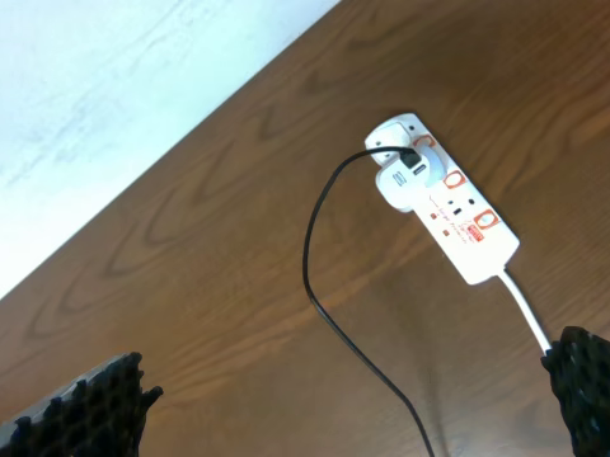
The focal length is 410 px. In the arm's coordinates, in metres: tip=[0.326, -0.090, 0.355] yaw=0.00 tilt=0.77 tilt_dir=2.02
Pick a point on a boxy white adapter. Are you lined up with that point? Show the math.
Boxy white adapter: pixel (425, 184)
Going straight down, the gripper lands at: (470, 344)
Gap right in the picture ≈ -0.028 m
Gap up in the picture ≈ 0.155 m
Picture right, in the arm's axes = (cos(yaw), sin(yaw)) = (cos(0.00), sin(0.00)) = (1.000, 0.000)
Picture up, in the arm's axes = (-sin(yaw), cos(yaw)) = (0.000, 1.000)
Move = gap right * picture right + gap up * picture up = -0.028 * (1.000, 0.000) + 0.155 * (0.000, 1.000) = (-0.028, 0.155) m
Target = tip + move = (0.326, -0.090) + (-0.028, 0.155) = (0.298, 0.065) m
Length of the move = sqrt((-0.028)^2 + 0.155^2) = 0.158 m
Lined up (within 0.02 m)? 0.158 >= 0.02, so no
